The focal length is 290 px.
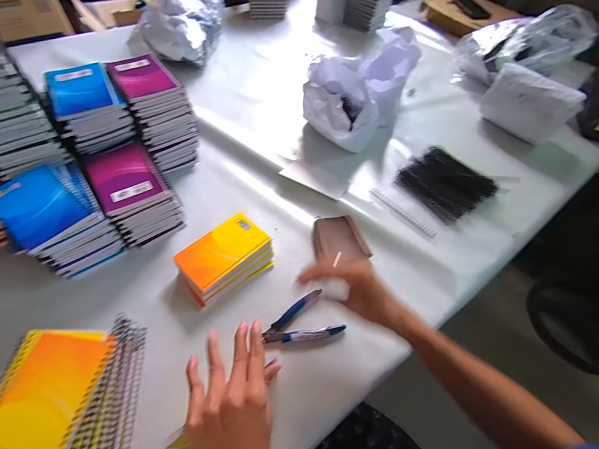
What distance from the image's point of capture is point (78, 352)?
0.299 metres

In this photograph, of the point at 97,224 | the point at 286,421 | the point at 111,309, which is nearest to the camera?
the point at 286,421

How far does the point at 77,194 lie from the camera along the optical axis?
1.324 feet

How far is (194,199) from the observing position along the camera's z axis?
567 millimetres

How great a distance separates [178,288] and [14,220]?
220mm

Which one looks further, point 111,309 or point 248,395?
point 111,309

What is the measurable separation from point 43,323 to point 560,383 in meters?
1.709

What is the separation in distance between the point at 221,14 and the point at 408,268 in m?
1.042

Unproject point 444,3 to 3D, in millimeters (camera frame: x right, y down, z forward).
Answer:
(579, -883, 1177)

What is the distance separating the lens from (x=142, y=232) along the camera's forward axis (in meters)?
0.475

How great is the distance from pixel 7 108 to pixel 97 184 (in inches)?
5.22

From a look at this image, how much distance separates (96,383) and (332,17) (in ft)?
4.286

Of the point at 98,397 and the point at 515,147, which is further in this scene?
the point at 515,147

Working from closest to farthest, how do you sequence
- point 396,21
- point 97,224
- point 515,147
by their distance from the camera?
point 97,224, point 515,147, point 396,21

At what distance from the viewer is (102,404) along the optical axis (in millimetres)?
304

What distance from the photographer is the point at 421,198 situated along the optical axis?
0.592 metres

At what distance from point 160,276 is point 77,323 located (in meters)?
0.130

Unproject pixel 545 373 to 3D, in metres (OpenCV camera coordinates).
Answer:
(1.015, 0.614, 1.215)

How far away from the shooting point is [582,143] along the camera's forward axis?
730mm

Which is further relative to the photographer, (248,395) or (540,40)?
(540,40)

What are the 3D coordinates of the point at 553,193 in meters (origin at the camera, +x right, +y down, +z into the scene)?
(0.544, -0.067, 0.629)

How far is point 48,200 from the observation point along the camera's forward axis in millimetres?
396

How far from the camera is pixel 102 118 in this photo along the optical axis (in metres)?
0.456
